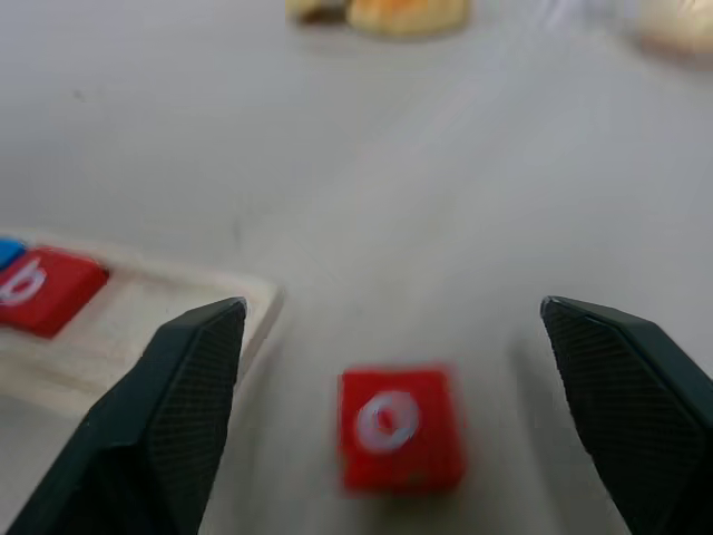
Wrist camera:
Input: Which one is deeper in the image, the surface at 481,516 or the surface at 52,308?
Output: The surface at 52,308.
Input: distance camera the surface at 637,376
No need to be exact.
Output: ~7 centimetres.
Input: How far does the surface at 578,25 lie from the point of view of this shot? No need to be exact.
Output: ~31 centimetres.
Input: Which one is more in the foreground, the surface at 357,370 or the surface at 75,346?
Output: The surface at 357,370.
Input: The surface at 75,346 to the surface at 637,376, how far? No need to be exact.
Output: ~16 centimetres.
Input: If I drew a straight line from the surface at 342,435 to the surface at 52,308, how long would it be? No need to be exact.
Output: ~11 centimetres.
